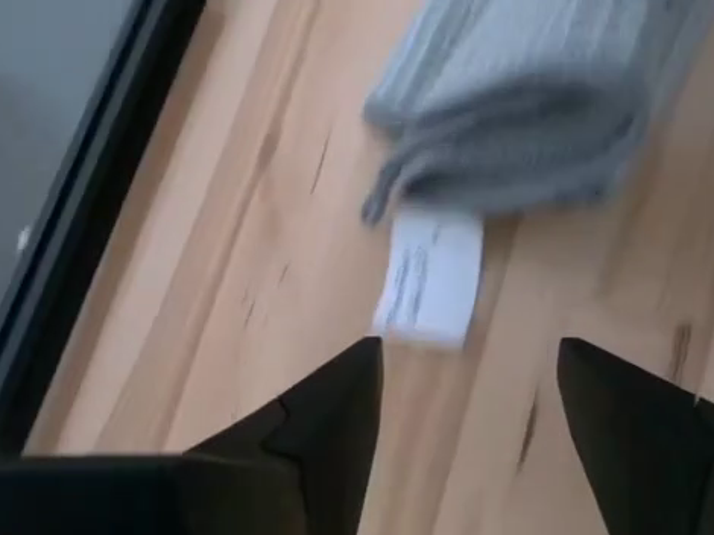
How far in front of the end effector tip, along its axis, is the tag seen at [429, 274]?
Around 7.5 centimeters to go.

On which side, left or right, of the fingers is the tag seen at [429, 274]?
Going by the photo, left.

